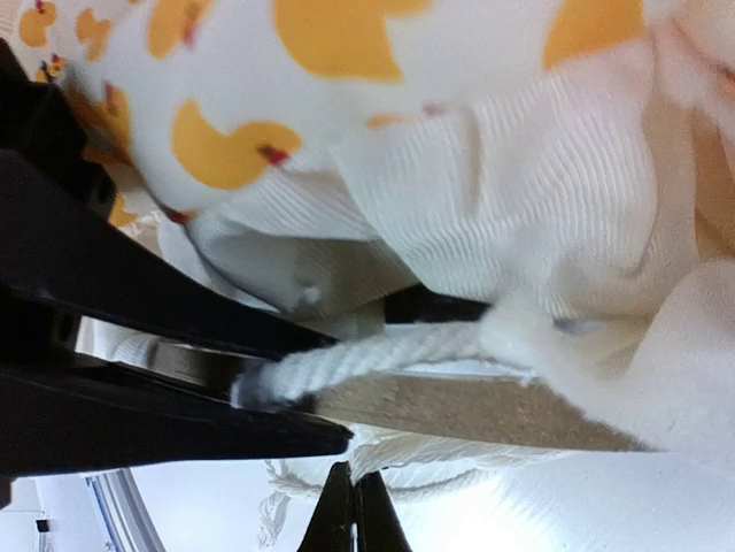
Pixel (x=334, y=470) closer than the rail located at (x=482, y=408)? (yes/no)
No.
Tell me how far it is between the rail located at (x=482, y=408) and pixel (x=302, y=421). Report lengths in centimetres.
3.4 cm.
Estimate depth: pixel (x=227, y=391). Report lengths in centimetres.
7.7 cm.
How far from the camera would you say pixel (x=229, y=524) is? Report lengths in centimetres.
22.2 cm.
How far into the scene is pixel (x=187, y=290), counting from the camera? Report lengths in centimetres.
6.2 cm.
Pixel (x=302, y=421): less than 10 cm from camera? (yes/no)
Yes.
